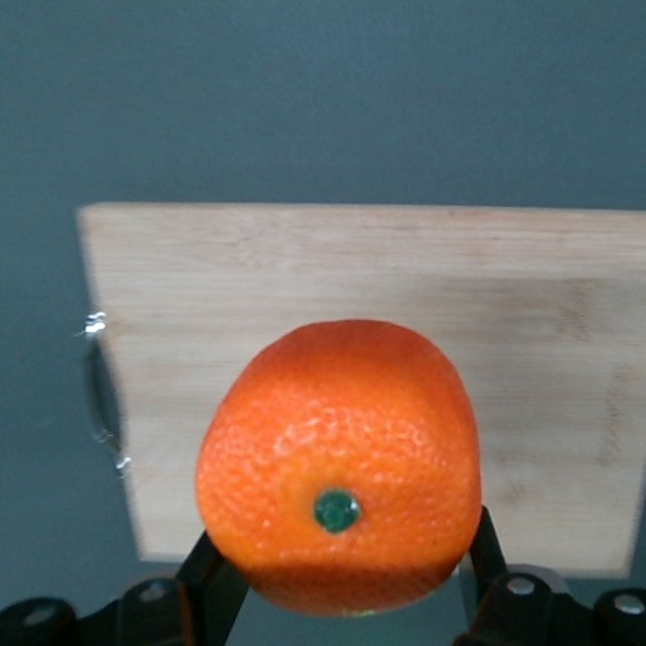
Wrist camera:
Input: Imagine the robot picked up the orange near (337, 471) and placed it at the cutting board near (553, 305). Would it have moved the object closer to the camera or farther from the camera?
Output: Farther
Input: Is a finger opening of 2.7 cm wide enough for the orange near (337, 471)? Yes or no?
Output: No
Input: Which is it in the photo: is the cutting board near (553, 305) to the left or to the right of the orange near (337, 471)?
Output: Right
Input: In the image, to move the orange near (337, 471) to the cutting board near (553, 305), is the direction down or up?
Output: Up
